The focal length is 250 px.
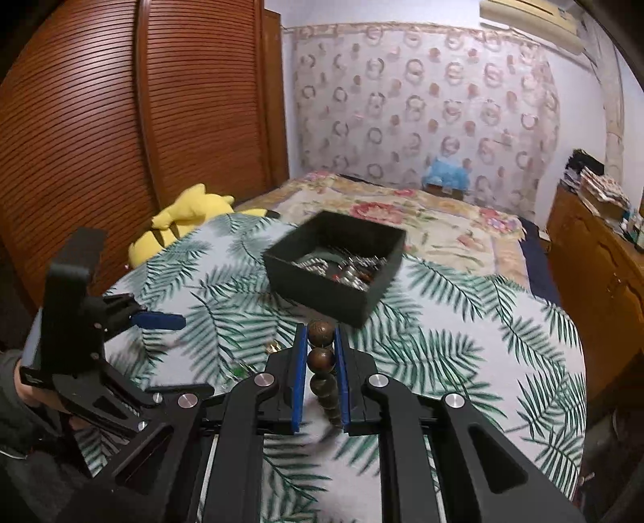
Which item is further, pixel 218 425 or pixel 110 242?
pixel 110 242

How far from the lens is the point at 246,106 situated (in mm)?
1059

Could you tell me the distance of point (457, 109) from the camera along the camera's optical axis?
4.534ft

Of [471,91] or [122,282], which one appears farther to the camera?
[471,91]

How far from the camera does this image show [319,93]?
5.894 ft

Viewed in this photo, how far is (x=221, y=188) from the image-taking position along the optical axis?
1.115 m

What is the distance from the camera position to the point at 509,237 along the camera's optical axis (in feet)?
3.091

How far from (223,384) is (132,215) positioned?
3.039ft

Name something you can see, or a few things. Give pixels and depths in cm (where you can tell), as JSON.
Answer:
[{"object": "slatted wooden door", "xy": [120, 120]}, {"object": "floral cover", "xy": [423, 217], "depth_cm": 109.1}, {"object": "yellow plush toy", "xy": [181, 225], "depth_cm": 68.8}, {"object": "brown bead bracelet", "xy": [320, 355]}]

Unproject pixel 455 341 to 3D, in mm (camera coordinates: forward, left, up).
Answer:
(226, -141, -73)

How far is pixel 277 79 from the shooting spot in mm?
1730

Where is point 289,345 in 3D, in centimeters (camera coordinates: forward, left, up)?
(24.0, 3.2, -7.4)

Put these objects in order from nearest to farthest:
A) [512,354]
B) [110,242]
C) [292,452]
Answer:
1. [292,452]
2. [512,354]
3. [110,242]

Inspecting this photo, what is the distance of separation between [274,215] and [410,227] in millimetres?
575

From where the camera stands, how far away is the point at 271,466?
0.146 meters

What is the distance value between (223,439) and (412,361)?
20.5cm

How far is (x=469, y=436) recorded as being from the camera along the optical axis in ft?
0.160

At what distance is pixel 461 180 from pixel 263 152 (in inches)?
57.39
